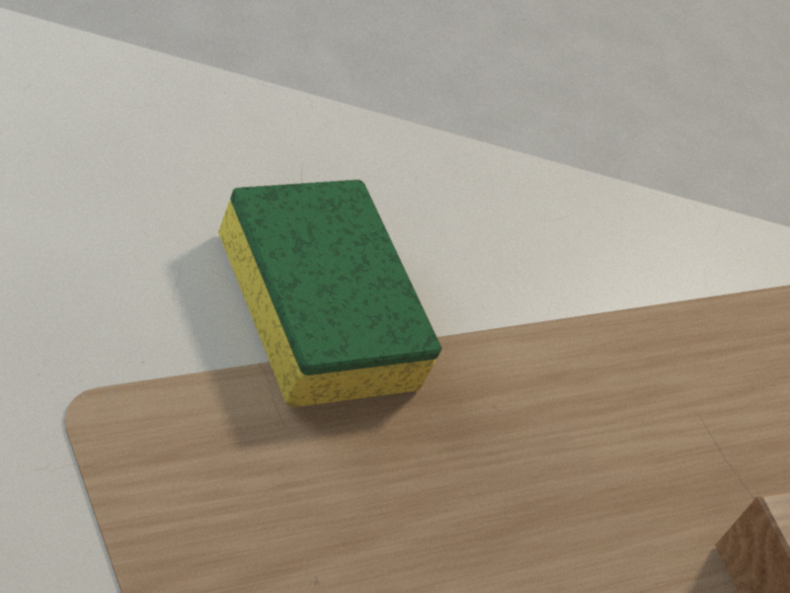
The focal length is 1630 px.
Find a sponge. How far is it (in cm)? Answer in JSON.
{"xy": [327, 292], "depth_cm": 60.1}
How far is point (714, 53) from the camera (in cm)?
205.9
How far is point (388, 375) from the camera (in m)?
0.60
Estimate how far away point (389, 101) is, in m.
1.80
